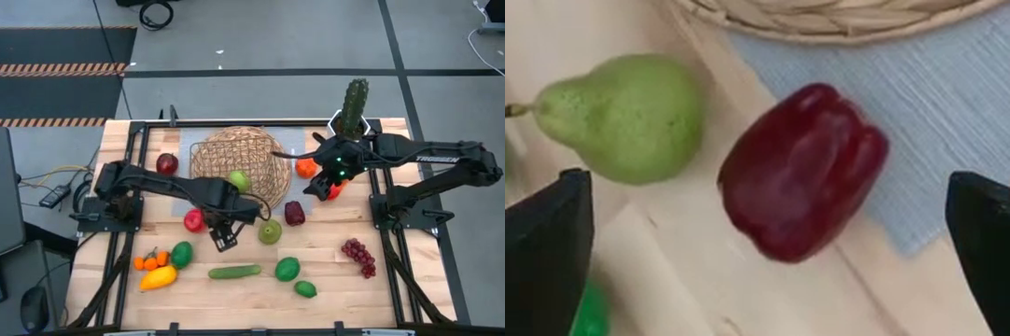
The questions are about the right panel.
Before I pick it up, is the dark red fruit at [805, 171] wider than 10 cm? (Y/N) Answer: N
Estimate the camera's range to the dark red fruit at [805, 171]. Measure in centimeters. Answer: Approx. 25.8 cm
